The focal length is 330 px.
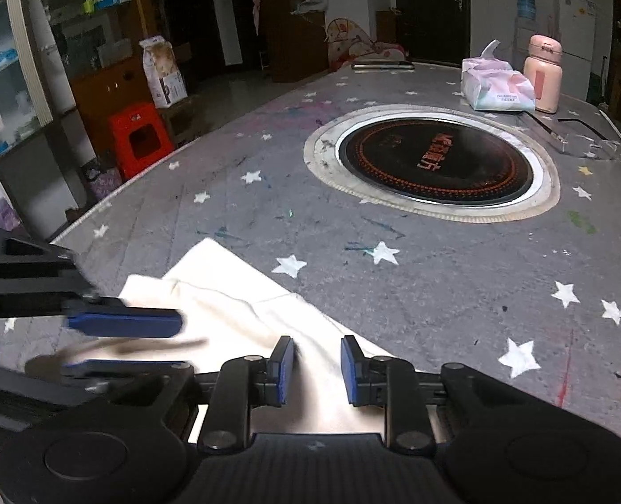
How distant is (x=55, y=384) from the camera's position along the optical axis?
8.6cm

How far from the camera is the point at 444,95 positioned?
1.745ft

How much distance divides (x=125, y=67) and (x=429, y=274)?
229.0 cm

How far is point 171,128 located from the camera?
6.037 ft

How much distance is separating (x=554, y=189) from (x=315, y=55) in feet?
12.82

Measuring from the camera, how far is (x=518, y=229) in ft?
0.79

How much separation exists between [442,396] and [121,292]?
0.24 metres

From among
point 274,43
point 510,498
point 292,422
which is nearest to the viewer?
point 510,498

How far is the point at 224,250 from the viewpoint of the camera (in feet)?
0.77

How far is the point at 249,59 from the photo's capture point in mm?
3942

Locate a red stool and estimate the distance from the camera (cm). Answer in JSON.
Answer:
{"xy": [139, 139], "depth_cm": 167.2}

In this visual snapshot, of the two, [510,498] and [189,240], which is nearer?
[510,498]

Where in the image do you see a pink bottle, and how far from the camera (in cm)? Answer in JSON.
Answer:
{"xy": [543, 75], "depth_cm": 42.2}

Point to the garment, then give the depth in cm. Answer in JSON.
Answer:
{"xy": [245, 303], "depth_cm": 18.0}

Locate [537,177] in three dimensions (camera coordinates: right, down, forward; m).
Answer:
(0.257, -0.087, 0.302)

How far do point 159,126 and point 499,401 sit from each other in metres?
2.07

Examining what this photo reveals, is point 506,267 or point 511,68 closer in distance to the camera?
point 506,267

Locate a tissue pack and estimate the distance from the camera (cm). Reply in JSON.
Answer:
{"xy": [496, 88], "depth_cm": 42.9}

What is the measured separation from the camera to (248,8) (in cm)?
341.2

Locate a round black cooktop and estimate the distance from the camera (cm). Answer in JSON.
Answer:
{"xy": [434, 161], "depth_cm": 34.5}

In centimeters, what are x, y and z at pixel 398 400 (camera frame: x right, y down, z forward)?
(2.1, 3.5, 7.1)

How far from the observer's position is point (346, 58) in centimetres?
325.0
